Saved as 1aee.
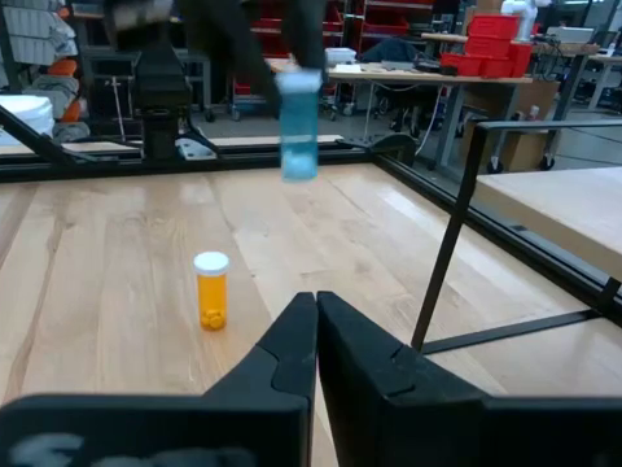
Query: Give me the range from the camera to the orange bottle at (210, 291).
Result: 0.317 m
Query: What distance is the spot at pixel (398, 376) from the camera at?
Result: 0.064 m
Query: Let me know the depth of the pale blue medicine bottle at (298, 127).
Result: 0.242 m
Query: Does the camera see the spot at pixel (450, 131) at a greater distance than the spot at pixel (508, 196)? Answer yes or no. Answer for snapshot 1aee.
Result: Yes
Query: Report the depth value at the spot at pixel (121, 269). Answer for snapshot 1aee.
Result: 0.396 m
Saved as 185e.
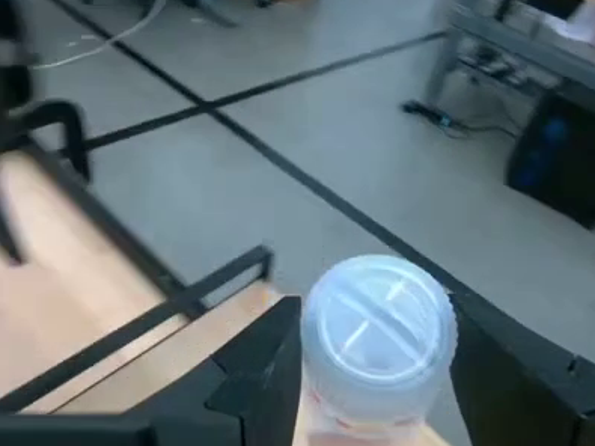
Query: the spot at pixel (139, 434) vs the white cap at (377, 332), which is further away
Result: The white cap at (377, 332)
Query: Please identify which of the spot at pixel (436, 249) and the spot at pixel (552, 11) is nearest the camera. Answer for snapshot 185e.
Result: The spot at pixel (436, 249)
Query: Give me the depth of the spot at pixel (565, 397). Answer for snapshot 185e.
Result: 0.060 m
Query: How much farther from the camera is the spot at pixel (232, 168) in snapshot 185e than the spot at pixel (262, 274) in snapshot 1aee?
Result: 1.627 m
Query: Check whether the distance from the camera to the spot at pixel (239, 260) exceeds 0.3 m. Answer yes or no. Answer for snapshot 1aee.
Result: Yes
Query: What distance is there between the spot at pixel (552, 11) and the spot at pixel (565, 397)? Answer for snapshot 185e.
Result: 2.770 m
